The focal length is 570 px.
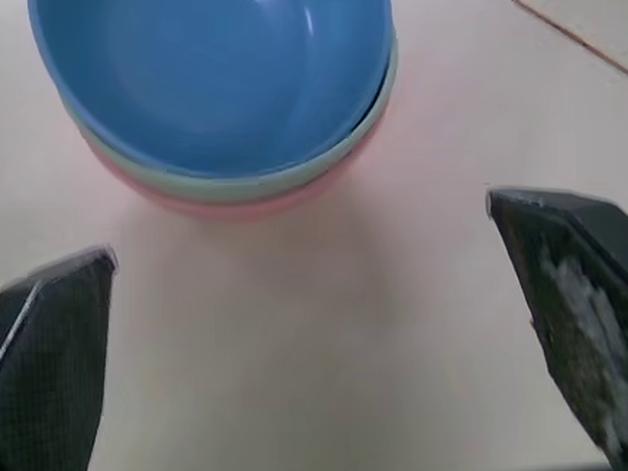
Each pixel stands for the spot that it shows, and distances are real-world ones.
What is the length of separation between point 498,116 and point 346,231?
10.0 centimetres

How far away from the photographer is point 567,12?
0.313 metres

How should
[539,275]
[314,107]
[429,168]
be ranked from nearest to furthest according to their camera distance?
[539,275] → [314,107] → [429,168]

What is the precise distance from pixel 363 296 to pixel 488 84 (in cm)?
13.0

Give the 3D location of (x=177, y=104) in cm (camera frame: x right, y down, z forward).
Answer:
(-4.9, -4.7, 20.0)

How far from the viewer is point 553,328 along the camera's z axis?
88mm

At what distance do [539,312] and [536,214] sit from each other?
0.052ft

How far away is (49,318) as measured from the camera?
0.075m

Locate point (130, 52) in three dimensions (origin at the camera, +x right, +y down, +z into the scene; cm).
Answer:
(-6.6, -6.6, 19.8)

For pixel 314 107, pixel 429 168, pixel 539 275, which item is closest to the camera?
pixel 539 275

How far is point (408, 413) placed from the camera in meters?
0.219

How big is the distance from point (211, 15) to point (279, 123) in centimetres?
5.0

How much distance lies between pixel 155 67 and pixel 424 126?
0.130 m

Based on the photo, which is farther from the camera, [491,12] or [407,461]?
[491,12]

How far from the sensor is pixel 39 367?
2.78 inches

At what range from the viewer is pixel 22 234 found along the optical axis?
222 mm

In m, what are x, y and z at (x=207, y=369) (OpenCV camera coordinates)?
(-0.040, 0.050, 0.212)

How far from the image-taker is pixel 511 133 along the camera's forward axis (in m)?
0.277

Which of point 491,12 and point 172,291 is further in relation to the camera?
point 491,12

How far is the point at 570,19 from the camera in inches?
12.27

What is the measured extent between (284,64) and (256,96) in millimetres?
17

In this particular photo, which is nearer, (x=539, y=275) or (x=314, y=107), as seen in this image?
(x=539, y=275)

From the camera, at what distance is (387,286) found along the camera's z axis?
0.778 ft
